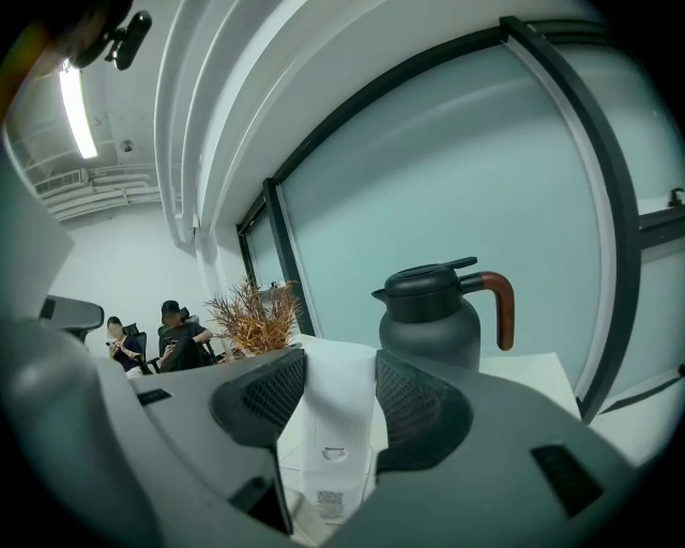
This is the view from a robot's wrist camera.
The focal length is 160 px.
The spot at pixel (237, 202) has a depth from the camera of 50 inches.
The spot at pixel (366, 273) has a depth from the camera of 32 inches.
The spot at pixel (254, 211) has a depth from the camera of 54 inches.
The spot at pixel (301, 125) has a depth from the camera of 27 inches.
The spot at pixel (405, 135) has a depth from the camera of 21 inches.
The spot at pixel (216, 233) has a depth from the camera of 62 inches.
